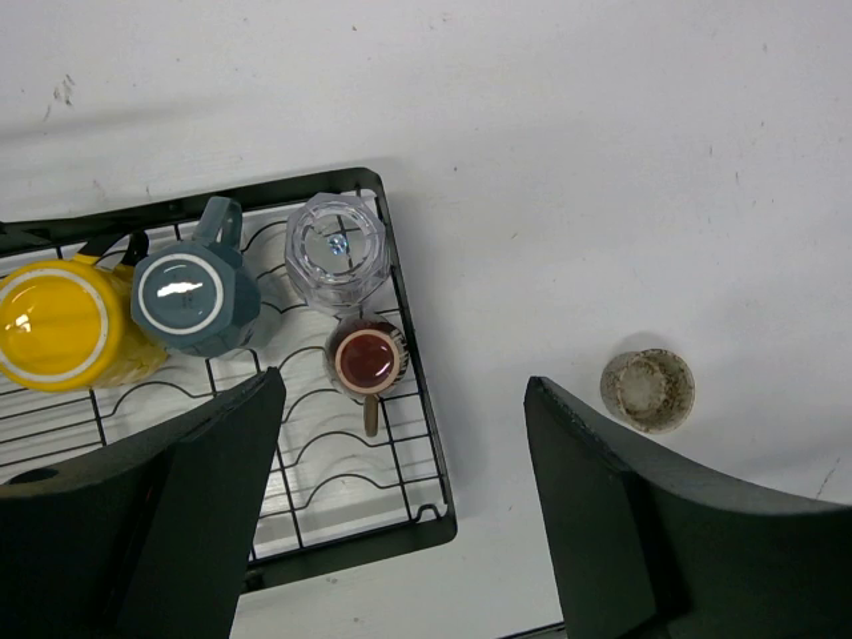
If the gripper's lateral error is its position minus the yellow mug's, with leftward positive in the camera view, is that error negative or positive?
Negative.

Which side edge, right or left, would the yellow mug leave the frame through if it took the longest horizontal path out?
Right.

